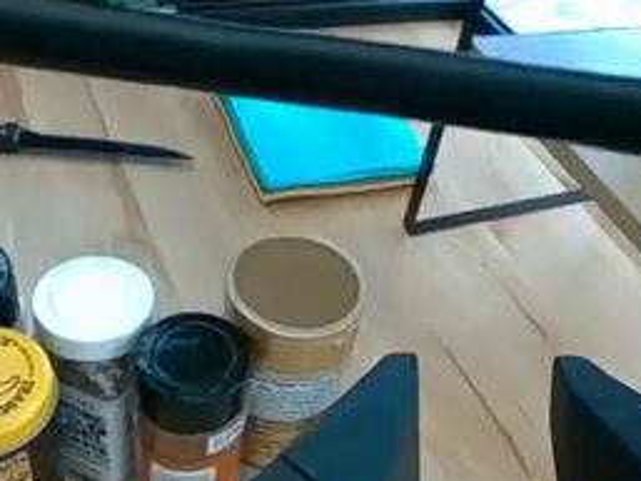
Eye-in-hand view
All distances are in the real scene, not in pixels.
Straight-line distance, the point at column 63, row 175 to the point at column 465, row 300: 266 millimetres.
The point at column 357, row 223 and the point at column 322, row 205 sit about 27 millimetres from each other.
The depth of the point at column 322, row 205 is 548 millimetres.
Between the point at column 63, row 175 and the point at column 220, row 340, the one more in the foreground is the point at column 220, row 340.
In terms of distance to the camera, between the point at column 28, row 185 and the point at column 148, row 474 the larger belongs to the point at column 28, row 185.
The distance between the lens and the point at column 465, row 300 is 501 millimetres.
